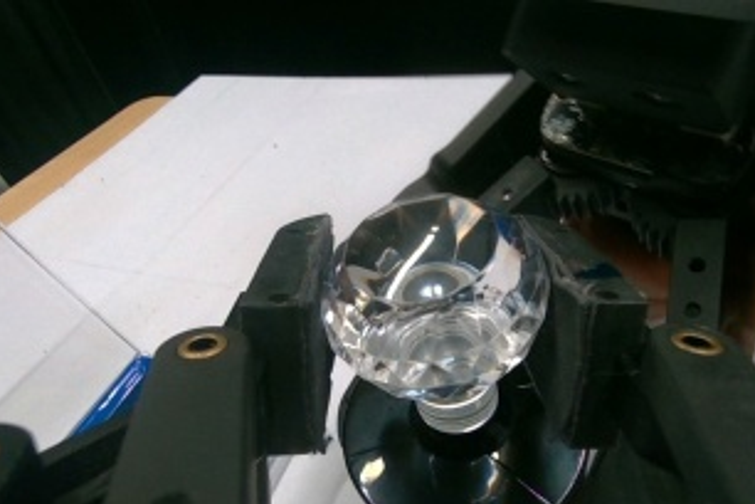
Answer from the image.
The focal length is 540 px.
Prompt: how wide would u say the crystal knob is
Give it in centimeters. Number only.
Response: 3.5

